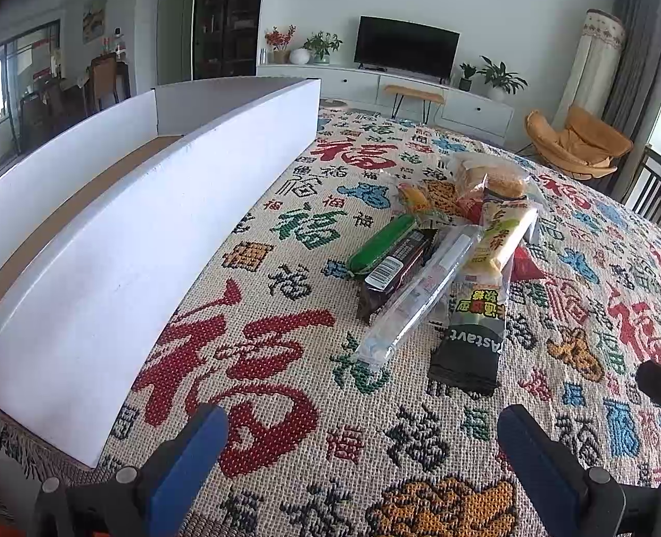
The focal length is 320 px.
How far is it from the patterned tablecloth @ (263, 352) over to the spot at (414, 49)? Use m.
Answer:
2.996 meters
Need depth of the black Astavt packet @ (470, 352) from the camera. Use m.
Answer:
0.181 meters
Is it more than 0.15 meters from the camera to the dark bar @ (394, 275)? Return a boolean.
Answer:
true
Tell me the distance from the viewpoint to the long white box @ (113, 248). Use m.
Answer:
0.135 meters
